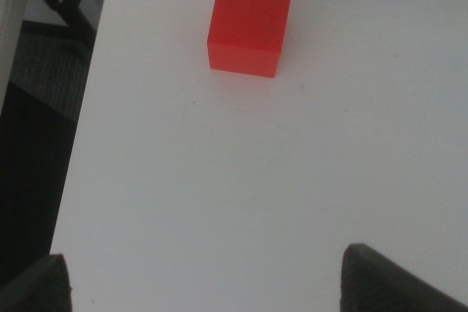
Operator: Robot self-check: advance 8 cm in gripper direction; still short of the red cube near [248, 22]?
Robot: yes
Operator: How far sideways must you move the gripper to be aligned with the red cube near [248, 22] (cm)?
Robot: 3.2 cm to the right
